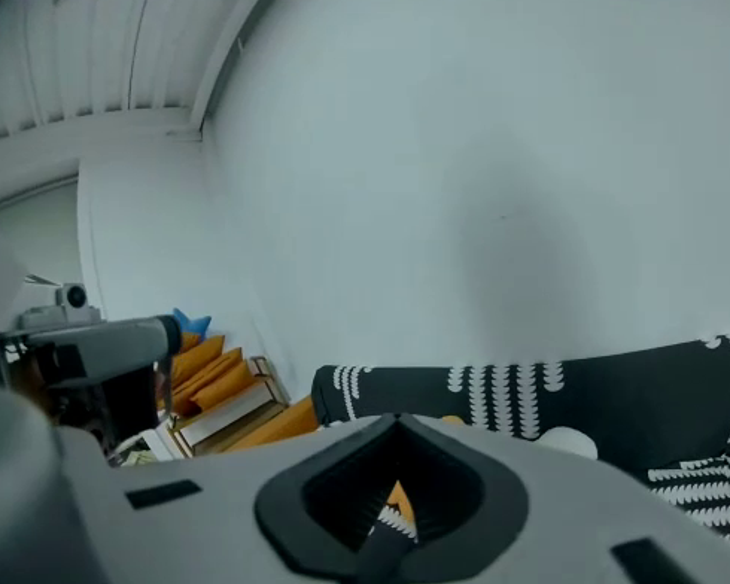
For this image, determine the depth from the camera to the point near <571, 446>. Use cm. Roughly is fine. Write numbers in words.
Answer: thirty centimetres
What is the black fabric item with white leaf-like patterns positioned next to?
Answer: A plain, pale wall.
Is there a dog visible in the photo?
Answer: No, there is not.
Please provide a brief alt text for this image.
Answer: A wide-angle view past a robotic gripper toward a black and white patterned furnishing against a pale wall.
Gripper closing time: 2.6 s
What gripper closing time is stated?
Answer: 2.6 s
